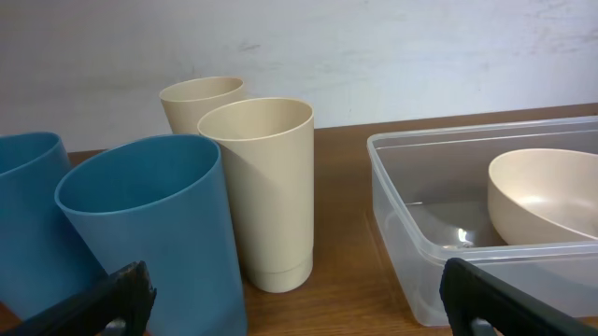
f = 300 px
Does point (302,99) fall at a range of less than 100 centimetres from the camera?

Yep.

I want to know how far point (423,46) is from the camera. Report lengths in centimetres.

About 58.3 centimetres.

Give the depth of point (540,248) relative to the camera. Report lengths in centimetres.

About 19.9 centimetres.

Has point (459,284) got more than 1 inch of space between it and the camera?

Yep.

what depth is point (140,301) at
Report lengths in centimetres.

About 8.8 centimetres.

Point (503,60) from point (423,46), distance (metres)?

About 0.172 metres.

